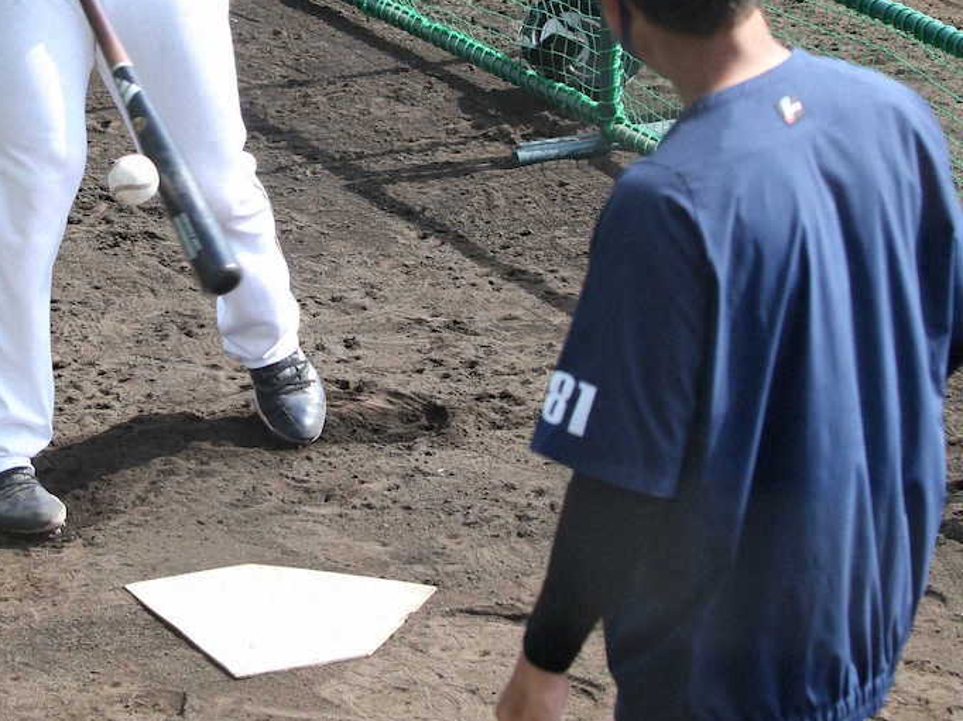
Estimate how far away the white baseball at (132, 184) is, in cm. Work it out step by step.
Edge pixels: (132, 153), (132, 208)
True size ≈ 9.9 cm
Apparent size = 208 - 153 = 55 px
Focal length ≈ 4020 px
Distance from the camera = focal length · true size / apparent size = 4020 · 9.9 / 55 = 723.6 cm
